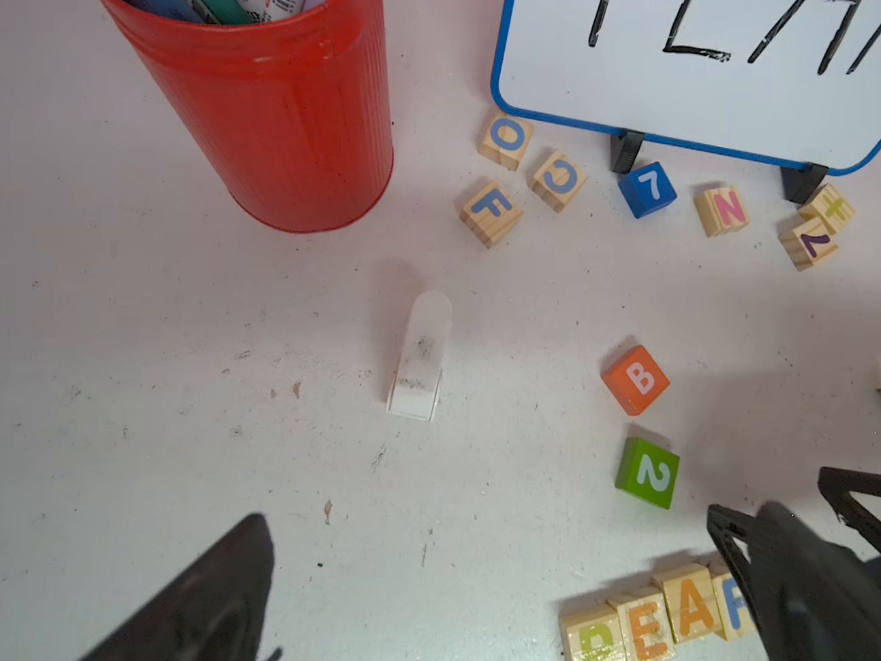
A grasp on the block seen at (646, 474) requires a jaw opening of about 3.3 cm.
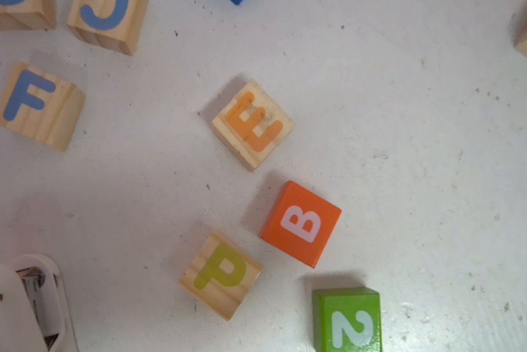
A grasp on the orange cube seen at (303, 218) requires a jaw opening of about 3.0 cm.
